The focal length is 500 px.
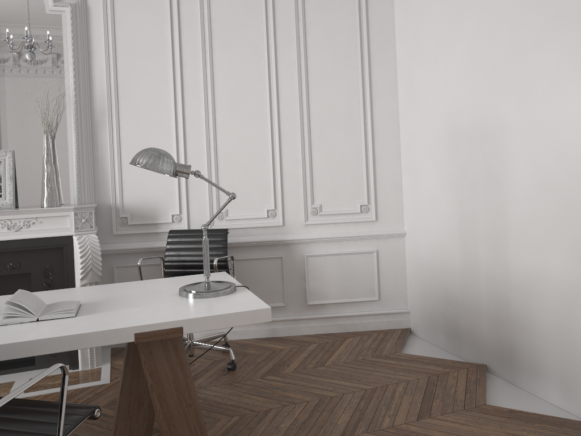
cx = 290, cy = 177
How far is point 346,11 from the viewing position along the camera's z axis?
13.4ft

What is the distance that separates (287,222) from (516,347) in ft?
6.08

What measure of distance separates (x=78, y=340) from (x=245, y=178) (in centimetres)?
233

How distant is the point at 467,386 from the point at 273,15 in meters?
3.00

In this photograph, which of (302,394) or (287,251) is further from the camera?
(287,251)

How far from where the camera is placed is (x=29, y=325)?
76.8 inches

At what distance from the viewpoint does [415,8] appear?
3835 millimetres

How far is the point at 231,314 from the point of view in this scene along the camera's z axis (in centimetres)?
200

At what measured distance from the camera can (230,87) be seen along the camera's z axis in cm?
403

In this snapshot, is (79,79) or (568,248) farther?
(79,79)

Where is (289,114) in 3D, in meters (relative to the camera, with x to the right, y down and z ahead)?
(-0.01, -0.51, 4.06)

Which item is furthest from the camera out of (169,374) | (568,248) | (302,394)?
(302,394)

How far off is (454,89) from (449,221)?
0.92 m

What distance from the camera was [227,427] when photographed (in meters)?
2.59

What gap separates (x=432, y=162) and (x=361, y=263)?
101 cm

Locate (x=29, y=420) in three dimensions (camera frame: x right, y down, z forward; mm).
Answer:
(-828, 770, 1589)

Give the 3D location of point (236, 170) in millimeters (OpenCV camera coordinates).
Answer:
(-436, -54, 4031)

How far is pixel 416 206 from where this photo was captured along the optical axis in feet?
12.9

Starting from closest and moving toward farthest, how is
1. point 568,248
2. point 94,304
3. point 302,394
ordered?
point 94,304, point 568,248, point 302,394

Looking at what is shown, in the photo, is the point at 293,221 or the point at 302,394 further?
the point at 293,221

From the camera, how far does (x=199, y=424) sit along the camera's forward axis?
2.04 m

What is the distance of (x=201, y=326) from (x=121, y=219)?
7.36 feet

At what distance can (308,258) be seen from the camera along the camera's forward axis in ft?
13.3
